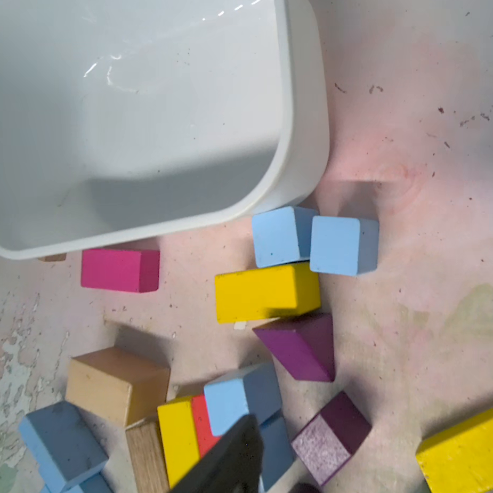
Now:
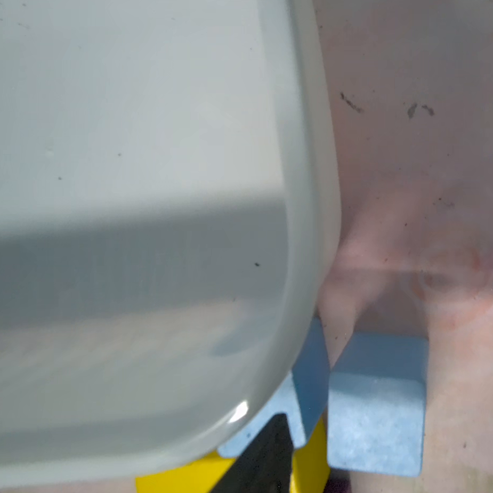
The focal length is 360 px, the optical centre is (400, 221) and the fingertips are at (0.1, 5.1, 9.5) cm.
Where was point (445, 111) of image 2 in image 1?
[388, 88]
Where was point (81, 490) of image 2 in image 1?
[184, 322]
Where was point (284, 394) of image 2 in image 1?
[290, 226]
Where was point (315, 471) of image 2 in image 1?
[308, 289]
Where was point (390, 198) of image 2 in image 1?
[359, 139]
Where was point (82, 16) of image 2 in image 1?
[211, 56]
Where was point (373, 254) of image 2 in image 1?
[349, 171]
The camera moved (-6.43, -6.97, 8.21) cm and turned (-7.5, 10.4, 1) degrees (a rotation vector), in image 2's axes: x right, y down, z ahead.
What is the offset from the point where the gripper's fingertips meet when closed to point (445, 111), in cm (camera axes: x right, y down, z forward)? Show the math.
Match in image 1: (388, 88)
Lens distortion: small
Corrected for the turn = (388, 88) rotated by (7.5, -10.4, -1) degrees = (316, 28)
Shift in x = 316 - 445 = -129 px
Pixels from centre = 316 - 400 = -84 px
Depth = (focal length · move right - pixels from centre · move ahead) / shift = (360 · (-6.43) - (-84) · 8.21) / (-129) = (-2314.8 - (-689.64)) / (-129) = -1625.16 / (-129) = 12.6 cm
Right of the camera ≈ 1.6 cm
Down from the camera ≈ -3.6 cm
From the fingertips = (right, down, depth) - fingertips = (1.6, -3.6, 12.6) - (0.1, 5.1, 9.5) = (1.5, -8.7, 3.1) cm
Between the fingers? no
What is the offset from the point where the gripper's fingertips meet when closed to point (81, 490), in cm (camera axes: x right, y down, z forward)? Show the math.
Match in image 1: (184, 322)
Lens distortion: small
Corrected for the turn = (184, 322) rotated by (7.5, -10.4, -1) degrees = (94, 288)
Shift in y = 288 - 490 = -202 px
Pixels from centre = 288 - 221 = 67 px
Depth = (focal length · move down - pixels from centre · move ahead) / shift = (360 · (-6.97) - 67 · 8.21) / (-202) = (-2509.2 - 550.07) / (-202) = -3059.27 / (-202) = 15.1 cm
Right of the camera ≈ -13.5 cm
Down from the camera ≈ 10.5 cm
From the fingertips = (right, down, depth) - fingertips = (-13.5, 10.5, 15.1) - (0.1, 5.1, 9.5) = (-13.6, 5.4, 5.6) cm
Between the fingers? no
